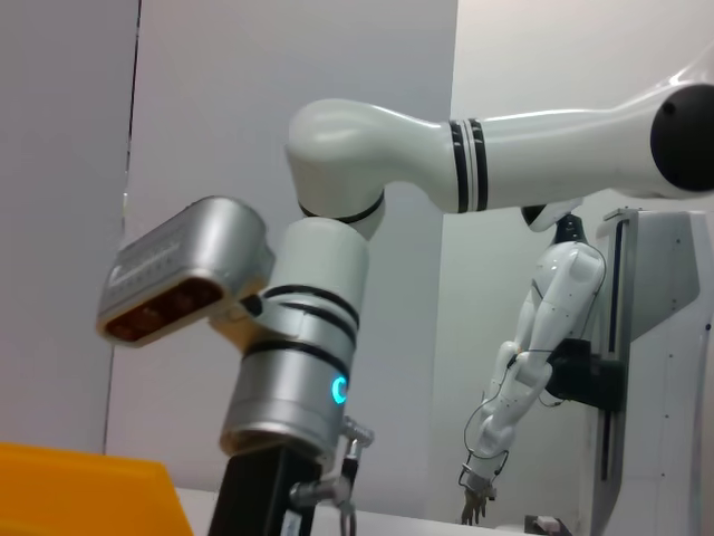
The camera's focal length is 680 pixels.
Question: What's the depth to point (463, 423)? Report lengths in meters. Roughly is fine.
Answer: 2.48 meters

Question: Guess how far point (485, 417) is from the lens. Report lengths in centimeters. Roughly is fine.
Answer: 204 centimeters

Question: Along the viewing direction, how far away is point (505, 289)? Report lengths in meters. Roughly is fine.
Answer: 2.49 meters

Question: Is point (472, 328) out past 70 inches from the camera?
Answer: yes

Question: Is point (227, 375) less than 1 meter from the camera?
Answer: yes

